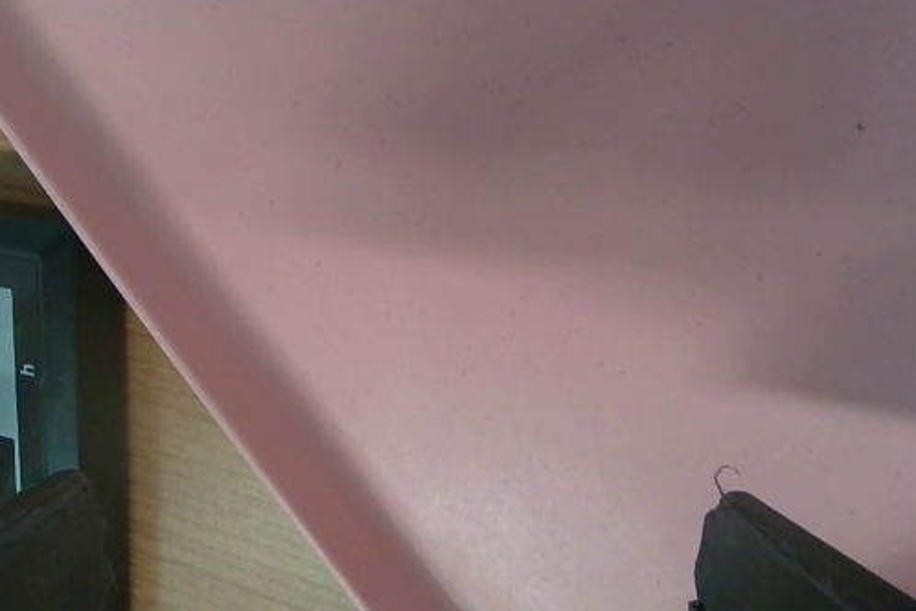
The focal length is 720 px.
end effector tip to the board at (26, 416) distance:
9 cm
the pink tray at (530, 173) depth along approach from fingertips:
4 cm
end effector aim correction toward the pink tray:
right: 2 cm; up: 3 cm
